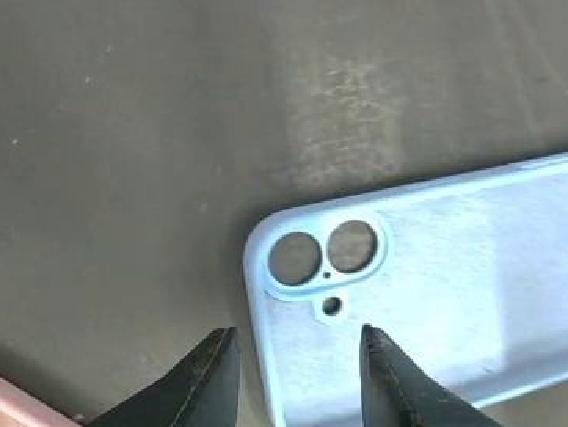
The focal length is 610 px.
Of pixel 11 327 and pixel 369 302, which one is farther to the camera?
pixel 369 302

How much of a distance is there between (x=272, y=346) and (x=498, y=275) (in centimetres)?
7.9

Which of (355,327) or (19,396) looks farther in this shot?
(355,327)

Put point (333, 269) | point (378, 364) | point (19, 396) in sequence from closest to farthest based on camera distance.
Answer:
point (378, 364) < point (19, 396) < point (333, 269)

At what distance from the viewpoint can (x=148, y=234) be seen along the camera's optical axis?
16.7 centimetres

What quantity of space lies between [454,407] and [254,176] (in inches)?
3.79

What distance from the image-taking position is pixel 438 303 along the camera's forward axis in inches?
7.72

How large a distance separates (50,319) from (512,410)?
0.524ft

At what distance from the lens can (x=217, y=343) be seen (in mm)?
129

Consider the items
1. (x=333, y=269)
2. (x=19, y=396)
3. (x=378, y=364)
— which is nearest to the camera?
(x=378, y=364)

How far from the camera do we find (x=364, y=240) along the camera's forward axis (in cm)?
18.5

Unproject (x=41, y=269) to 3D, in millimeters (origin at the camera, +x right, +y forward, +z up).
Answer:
(-64, 161, -15)

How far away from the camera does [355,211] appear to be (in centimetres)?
17.9

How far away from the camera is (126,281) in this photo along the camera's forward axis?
168mm

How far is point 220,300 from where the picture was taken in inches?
6.95

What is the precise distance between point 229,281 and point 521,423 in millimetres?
124

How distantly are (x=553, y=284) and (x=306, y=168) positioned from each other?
0.322 feet

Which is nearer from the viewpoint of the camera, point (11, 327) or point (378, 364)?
point (378, 364)

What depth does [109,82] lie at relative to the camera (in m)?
0.157

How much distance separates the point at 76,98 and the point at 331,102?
0.068 meters

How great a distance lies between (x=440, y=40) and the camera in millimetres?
179

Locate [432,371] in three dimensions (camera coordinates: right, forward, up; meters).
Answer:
(0.049, 0.199, -0.052)

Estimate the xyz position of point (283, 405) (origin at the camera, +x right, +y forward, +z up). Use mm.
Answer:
(0, 188, -60)
